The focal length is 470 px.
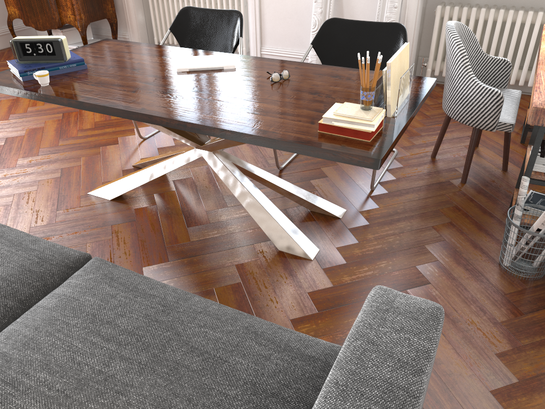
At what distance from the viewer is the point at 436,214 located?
2708 mm

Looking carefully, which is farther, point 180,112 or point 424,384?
point 180,112

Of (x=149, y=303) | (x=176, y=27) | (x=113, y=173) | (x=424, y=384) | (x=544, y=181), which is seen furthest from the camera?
(x=176, y=27)

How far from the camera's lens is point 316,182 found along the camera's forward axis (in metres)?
3.04

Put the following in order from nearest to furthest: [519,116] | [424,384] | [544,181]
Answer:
[424,384], [544,181], [519,116]

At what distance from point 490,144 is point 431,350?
2.79m

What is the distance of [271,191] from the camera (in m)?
2.96

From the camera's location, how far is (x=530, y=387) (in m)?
1.74

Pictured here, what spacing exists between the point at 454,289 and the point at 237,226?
1.17 m

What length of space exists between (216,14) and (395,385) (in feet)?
10.4

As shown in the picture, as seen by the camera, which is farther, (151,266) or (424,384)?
(151,266)

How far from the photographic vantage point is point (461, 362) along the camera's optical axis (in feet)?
6.05

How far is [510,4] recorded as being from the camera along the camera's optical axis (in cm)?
415

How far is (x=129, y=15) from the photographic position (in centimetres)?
558

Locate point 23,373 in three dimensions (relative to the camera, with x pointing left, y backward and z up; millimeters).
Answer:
(723, -1372, -461)

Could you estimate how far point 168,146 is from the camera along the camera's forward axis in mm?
3547

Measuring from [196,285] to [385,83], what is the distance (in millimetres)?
1254

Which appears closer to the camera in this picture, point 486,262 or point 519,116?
point 486,262

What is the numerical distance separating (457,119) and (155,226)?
74.8 inches

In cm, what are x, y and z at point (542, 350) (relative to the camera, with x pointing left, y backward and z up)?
(-108, -189, -54)

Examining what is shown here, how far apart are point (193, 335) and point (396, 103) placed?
128 cm

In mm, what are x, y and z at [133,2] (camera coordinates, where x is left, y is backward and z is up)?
(1617, -5502, 2475)

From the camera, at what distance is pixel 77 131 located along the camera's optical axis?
12.5 feet
